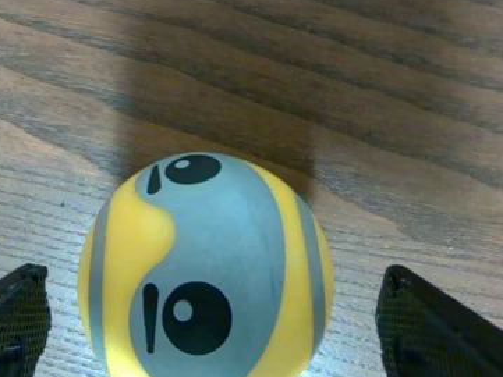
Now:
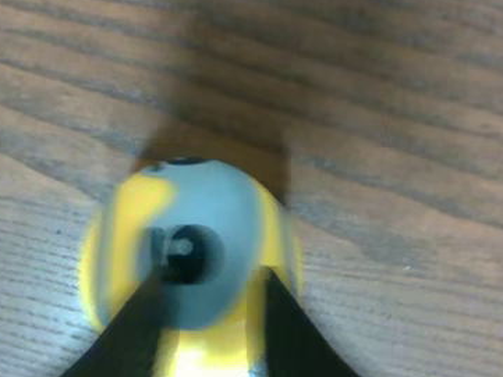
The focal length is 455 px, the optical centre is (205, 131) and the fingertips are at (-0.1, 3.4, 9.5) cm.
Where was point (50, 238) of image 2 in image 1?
[54, 211]
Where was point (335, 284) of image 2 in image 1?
[369, 265]
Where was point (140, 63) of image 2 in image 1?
[151, 16]
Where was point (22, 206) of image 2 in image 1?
[22, 176]
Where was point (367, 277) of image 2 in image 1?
[405, 258]
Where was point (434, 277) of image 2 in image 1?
[480, 259]
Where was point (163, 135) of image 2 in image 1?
[177, 97]
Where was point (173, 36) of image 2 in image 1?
out of view
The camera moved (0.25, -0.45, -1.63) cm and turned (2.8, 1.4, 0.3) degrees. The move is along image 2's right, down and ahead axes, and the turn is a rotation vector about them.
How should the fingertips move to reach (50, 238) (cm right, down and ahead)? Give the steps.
Match in image 1: (54, 211)
Lens distortion: small
With the camera's turn undone = (54, 211) rotated by (-2.8, -1.4, -0.3) degrees = (40, 236)
Parallax in x = 40 - 50 = -10 px
Pixels from centre = 40 - 205 = -165 px
Depth = (focal length · move right - pixels from centre · move ahead) / parallax = (455 · 0.25 - (-165) · (-1.63)) / (-10) = (113.75 - 268.95) / (-10) = -155.2 / (-10) = 15.5 cm
Right of the camera = (x - centre x) · depth / focal length = (50 - 205) · 15.5 / 455 = -5.3 cm
Down from the camera = (y - centre y) · depth / focal length = (238 - 131) · 15.5 / 455 = 3.6 cm
Offset = (right, down, depth) - fingertips = (-5.3, 3.6, 15.5) - (-0.1, 3.4, 9.5) = (-5.2, 0.2, 6.0) cm
Between the fingers? no
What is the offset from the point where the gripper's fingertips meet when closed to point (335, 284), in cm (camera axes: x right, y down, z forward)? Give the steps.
Match in image 1: (369, 265)
Lens distortion: small
With the camera's turn undone = (369, 265) rotated by (-2.8, -1.4, -0.3) degrees = (360, 287)
Parallax in x = 360 - 335 = 25 px
Pixels from centre = 360 - 205 = 155 px
Depth = (focal length · move right - pixels from centre · move ahead) / parallax = (455 · 0.25 - 155 · (-1.63)) / 25 = (113.75 - (-252.65)) / 25 = 366.4 / 25 = 14.7 cm
Right of the camera = (x - centre x) · depth / focal length = (335 - 205) · 14.7 / 455 = 4.2 cm
Down from the camera = (y - centre y) · depth / focal length = (284 - 131) · 14.7 / 455 = 4.9 cm
Offset = (right, down, depth) - fingertips = (4.2, 4.9, 14.7) - (-0.1, 3.4, 9.5) = (4.3, 1.5, 5.2) cm
Between the fingers? no
